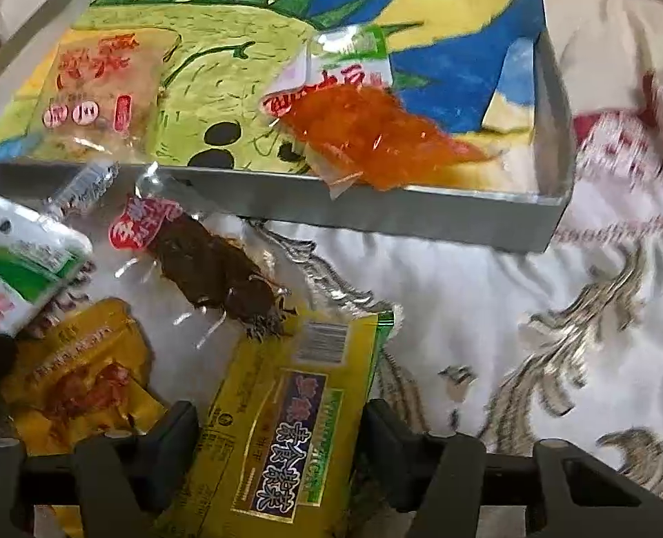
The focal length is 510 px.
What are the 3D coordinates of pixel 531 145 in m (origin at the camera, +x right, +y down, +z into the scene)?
(0.099, -0.061, 0.235)

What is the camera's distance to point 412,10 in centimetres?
32.1

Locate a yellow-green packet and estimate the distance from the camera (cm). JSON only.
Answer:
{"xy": [289, 434], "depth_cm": 12.7}

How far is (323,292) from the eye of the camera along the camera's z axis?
204 mm

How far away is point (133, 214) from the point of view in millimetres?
192

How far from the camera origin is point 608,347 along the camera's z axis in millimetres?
184

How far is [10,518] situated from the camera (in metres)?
0.06

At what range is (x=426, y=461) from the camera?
98 mm

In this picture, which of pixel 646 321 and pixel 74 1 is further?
pixel 74 1

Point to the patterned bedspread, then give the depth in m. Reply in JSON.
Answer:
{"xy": [653, 331], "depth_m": 0.185}

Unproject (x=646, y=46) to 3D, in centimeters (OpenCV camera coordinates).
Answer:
(20.4, -14.2, 26.2)

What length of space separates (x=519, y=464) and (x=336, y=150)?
0.507 feet

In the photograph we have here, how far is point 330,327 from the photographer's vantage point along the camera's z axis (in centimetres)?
16.0

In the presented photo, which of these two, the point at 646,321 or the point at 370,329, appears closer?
the point at 370,329

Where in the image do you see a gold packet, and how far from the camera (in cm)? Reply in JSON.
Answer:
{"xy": [87, 378], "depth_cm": 17.4}

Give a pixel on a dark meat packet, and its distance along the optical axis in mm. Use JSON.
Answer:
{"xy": [205, 262], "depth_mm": 180}

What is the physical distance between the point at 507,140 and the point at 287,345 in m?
0.16

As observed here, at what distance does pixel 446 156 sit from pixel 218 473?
14.2cm

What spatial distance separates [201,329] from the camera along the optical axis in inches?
7.49

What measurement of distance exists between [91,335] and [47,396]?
0.101ft

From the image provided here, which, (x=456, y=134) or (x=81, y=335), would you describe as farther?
(x=456, y=134)
